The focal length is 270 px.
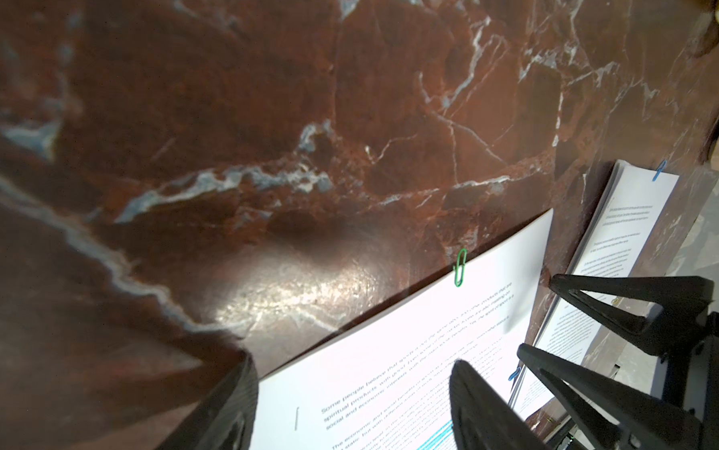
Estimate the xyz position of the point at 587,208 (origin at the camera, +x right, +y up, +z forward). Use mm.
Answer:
(180, 12, 218)

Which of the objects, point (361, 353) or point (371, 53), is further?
point (361, 353)

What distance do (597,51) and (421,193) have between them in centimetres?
13.0

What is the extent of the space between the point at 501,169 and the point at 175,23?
13.7cm

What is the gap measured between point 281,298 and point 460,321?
0.12m

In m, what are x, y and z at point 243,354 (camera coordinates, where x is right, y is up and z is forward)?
(-0.040, -0.042, 0.093)

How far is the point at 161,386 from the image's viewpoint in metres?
0.08

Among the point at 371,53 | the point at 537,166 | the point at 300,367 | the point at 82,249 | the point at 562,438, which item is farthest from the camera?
the point at 562,438

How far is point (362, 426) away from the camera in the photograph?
0.495 feet

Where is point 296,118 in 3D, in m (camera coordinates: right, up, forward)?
(-0.018, 0.028, 0.075)

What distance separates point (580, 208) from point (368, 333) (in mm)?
193

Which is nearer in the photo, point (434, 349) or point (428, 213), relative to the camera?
point (428, 213)

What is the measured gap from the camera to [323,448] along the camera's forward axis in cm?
13.8

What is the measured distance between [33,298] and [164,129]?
4.6cm

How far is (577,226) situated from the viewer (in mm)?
219

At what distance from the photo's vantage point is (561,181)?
17.7 centimetres

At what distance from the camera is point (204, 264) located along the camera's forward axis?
0.248ft

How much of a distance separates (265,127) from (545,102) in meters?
0.14

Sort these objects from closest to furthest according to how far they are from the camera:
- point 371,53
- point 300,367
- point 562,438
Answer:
point 371,53
point 300,367
point 562,438

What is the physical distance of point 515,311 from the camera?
209 millimetres

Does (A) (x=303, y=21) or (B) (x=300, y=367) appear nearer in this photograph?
(A) (x=303, y=21)

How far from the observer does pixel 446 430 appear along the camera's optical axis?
0.22 meters

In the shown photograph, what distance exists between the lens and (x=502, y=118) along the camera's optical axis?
0.406 feet
